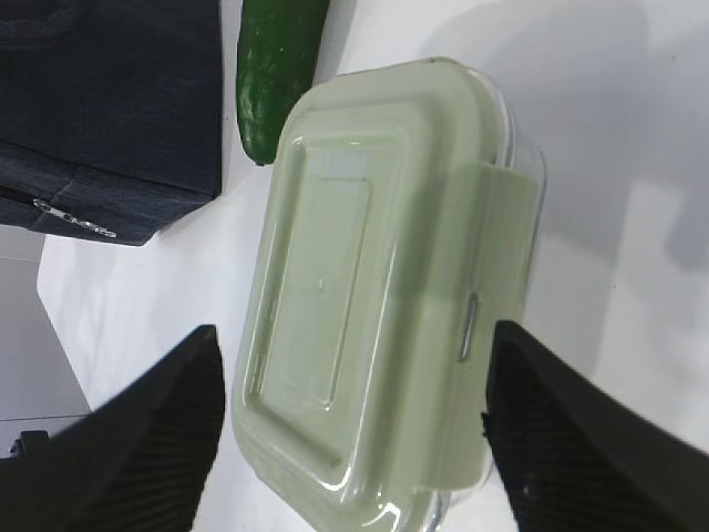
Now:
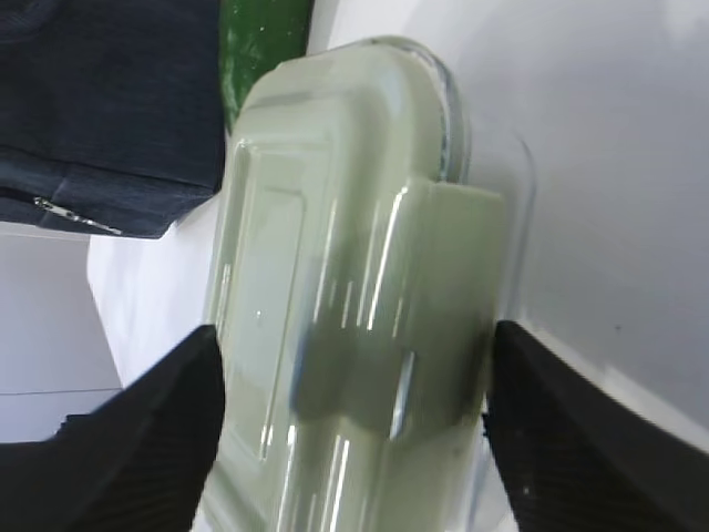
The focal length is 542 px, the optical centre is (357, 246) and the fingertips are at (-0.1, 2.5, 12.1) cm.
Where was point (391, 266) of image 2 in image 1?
[461, 228]
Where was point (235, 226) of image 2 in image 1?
[289, 213]
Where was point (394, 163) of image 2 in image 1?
[462, 152]
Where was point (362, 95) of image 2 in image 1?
[432, 100]
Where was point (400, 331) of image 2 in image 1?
[469, 278]
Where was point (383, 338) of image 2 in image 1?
[455, 284]
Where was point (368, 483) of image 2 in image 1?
[440, 405]
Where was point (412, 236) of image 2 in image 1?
[479, 204]
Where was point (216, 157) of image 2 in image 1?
[215, 165]
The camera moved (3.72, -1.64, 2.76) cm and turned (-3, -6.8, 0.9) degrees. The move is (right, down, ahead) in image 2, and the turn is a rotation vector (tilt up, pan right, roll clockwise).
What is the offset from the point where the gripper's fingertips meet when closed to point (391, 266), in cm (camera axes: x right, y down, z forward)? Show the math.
In image 1: (461, 228)
Lens distortion: small
With the camera's turn undone = (461, 228) rotated by (3, 6.8, -0.9) degrees = (530, 196)
Shift in x = 530 - 391 = 139 px
Pixels from centre = 530 - 357 = 173 px
Depth = (focal length * move right - pixels from centre * move ahead) / shift = (542 * 3.72 - 173 * 2.76) / 139 = (2016.24 - 477.48) / 139 = 1538.76 / 139 = 11.1 cm
Right of the camera = (x - centre x) * depth / focal length = (391 - 357) * 11.1 / 542 = 0.7 cm
Down from the camera = (y - centre y) * depth / focal length = (266 - 246) * 11.1 / 542 = 0.4 cm
From the fingertips = (right, down, depth) - fingertips = (0.7, 0.4, 11.1) - (-0.1, 2.5, 12.1) = (0.8, -2.1, -1.0) cm
Is that point where the fingertips would close? no
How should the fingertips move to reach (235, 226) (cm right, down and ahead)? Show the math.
In image 1: (289, 213)
Lens distortion: small
With the camera's turn undone = (289, 213) rotated by (3, 6.8, -0.9) degrees = (353, 185)
Shift in x = 353 - 235 = 118 px
Pixels from centre = 353 - 357 = -4 px
Depth = (focal length * move right - pixels from centre * move ahead) / shift = (542 * 3.72 - (-4) * 2.76) / 118 = (2016.24 - (-11.04)) / 118 = 2027.28 / 118 = 17.2 cm
Right of the camera = (x - centre x) * depth / focal length = (235 - 357) * 17.2 / 542 = -3.9 cm
Down from the camera = (y - centre y) * depth / focal length = (226 - 246) * 17.2 / 542 = -0.6 cm
From the fingertips = (right, down, depth) - fingertips = (-3.9, -0.6, 17.2) - (-0.1, 2.5, 12.1) = (-3.8, -3.1, 5.1) cm
Is that point where the fingertips would close? no
